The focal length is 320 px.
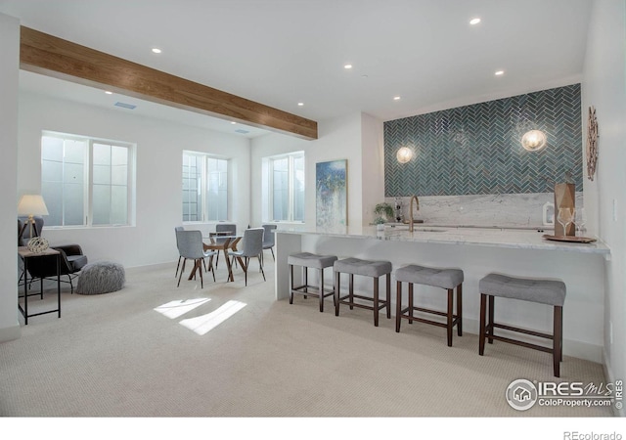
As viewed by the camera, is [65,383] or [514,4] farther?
[514,4]

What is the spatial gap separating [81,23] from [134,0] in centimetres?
76

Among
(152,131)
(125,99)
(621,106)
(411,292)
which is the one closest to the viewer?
(621,106)

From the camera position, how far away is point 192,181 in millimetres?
7414

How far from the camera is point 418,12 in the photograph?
9.33 feet

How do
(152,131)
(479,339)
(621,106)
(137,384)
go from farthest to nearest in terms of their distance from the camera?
(152,131), (479,339), (137,384), (621,106)

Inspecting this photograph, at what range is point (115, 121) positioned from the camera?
590 cm

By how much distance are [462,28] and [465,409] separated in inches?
127

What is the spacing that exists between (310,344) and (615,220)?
226 cm

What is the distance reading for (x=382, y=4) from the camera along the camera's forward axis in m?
2.73

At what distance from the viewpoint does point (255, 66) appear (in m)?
3.89

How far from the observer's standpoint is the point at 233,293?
4.53 metres

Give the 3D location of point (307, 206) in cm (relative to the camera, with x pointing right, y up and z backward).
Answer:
(-11, 27, -668)

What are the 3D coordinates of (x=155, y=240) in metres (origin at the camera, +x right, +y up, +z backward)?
(-3.18, -0.40, -6.48)

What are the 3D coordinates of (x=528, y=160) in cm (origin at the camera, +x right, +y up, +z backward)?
(316, 87, -471)

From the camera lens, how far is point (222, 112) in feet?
15.5

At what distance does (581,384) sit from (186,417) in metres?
2.52

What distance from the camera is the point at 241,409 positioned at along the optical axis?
187 cm

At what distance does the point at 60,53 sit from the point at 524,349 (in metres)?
5.14

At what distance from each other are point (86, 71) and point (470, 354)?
4.60 m

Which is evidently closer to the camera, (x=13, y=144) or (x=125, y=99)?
(x=13, y=144)

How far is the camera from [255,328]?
3195mm

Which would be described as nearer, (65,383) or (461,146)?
(65,383)
